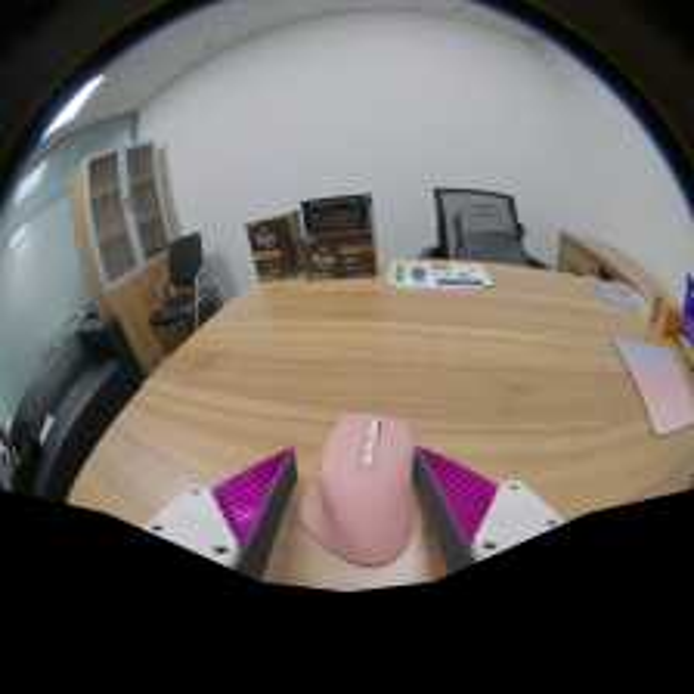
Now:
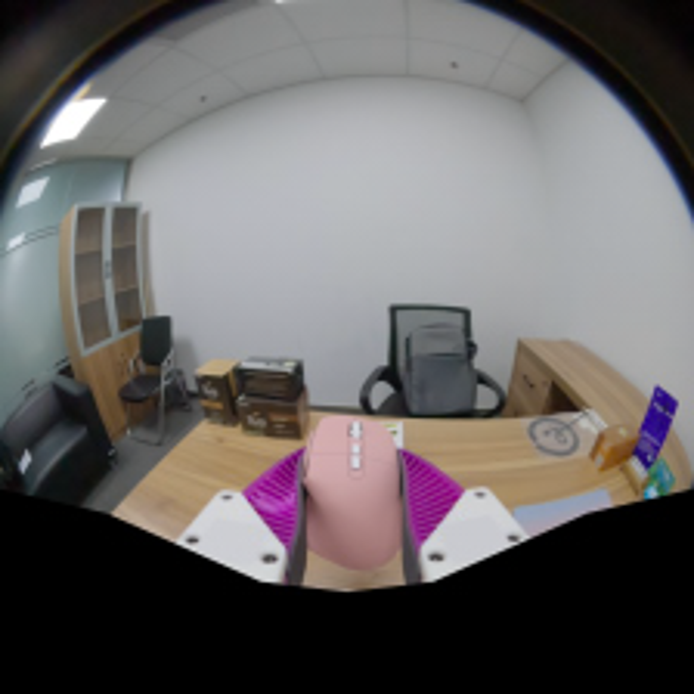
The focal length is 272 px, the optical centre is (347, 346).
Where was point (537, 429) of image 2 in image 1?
[603, 287]
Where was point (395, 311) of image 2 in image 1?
[439, 194]
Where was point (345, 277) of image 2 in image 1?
[382, 169]
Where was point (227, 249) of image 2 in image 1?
[255, 157]
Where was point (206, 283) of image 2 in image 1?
[234, 194]
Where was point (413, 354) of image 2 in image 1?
[464, 231]
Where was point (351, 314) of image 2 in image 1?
[391, 205]
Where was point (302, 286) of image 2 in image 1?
[337, 181]
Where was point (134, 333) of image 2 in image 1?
[161, 258]
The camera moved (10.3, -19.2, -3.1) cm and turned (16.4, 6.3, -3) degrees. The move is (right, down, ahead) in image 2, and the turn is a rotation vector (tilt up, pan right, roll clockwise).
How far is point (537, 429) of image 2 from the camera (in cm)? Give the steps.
In image 1: (603, 287)
Lens distortion: too large to triangulate
Estimated depth ~ 53.8 cm
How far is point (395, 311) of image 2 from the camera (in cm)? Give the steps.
In image 1: (439, 194)
Lens distortion: too large to triangulate
Estimated depth ~ 133.0 cm
